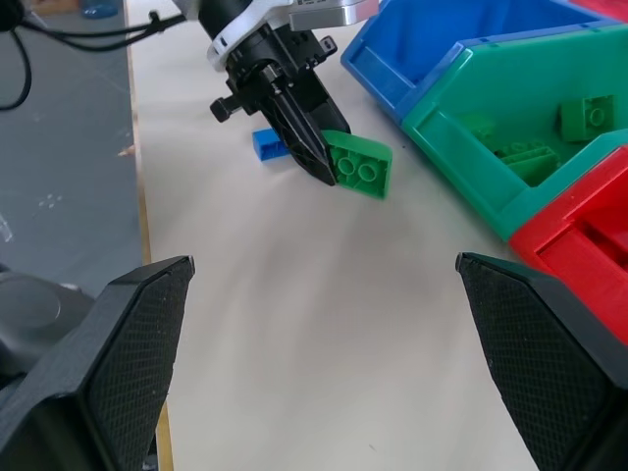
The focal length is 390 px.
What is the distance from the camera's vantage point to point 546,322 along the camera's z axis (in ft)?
0.23

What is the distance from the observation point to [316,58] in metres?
0.25

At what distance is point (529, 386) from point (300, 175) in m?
0.23

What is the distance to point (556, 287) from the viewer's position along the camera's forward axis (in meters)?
0.07

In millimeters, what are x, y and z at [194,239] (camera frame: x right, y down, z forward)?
(-72, 4, 243)

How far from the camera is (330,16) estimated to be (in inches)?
7.88

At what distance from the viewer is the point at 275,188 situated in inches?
10.79

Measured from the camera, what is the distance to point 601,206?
0.19 metres

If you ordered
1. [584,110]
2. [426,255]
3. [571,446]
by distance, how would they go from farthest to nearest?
[584,110]
[426,255]
[571,446]

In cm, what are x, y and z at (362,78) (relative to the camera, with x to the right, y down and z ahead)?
(4.4, -13.1, 32.4)

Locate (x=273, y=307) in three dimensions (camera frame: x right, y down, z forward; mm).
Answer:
(-20, 40, 212)

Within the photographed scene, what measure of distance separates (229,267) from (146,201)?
0.09 metres

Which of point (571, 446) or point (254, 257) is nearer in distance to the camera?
point (571, 446)

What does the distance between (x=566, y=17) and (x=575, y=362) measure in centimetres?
35.5

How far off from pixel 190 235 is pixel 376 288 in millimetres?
120

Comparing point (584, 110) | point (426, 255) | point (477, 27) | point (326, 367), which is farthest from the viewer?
point (477, 27)

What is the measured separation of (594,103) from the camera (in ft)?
0.97

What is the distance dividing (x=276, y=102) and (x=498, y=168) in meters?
0.14

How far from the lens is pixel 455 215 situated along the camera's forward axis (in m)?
0.26

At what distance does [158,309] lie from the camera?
0.259 feet

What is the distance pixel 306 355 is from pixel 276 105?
0.15 meters

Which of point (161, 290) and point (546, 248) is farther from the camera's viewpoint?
point (546, 248)
